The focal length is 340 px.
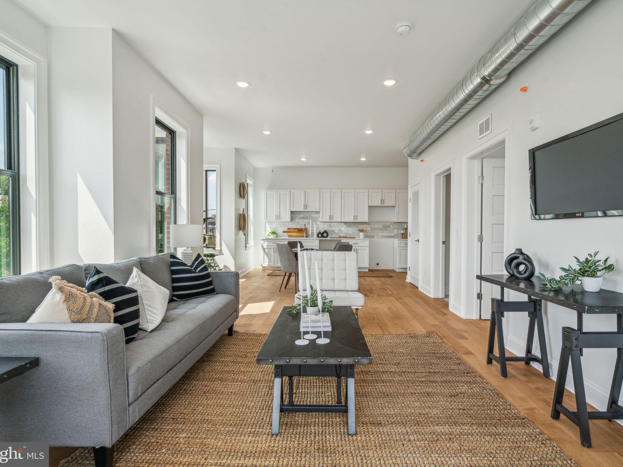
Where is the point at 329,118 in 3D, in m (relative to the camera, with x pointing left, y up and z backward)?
(-0.26, 1.68, -5.04)

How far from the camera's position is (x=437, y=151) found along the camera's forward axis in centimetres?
517

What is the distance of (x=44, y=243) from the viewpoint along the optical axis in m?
2.79

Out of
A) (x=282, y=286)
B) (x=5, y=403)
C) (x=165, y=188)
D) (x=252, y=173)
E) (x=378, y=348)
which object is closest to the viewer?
(x=5, y=403)

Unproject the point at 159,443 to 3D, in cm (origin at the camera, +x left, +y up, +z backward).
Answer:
(78, -108, -181)

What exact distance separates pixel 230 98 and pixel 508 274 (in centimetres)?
367

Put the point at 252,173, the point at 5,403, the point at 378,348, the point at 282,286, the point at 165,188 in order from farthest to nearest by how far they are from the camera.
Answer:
1. the point at 252,173
2. the point at 282,286
3. the point at 165,188
4. the point at 378,348
5. the point at 5,403

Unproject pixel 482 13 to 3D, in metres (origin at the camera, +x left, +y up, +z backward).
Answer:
(-1.27, 1.63, -2.51)

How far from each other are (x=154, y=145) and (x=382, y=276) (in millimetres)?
5617

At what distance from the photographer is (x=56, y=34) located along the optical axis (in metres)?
2.88

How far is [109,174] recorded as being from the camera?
9.49ft

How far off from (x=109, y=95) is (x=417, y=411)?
10.7 feet

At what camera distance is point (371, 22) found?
2657mm

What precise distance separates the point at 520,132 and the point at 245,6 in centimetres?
242

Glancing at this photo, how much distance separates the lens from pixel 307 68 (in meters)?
3.47

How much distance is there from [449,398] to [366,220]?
6.79 m

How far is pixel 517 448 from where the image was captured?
169 cm

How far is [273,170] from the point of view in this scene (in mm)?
9127

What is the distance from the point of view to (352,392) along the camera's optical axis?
1.84 meters

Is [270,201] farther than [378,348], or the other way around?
[270,201]

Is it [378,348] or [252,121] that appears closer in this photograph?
[378,348]

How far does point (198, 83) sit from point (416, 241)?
179 inches

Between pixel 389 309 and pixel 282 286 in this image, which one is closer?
pixel 389 309
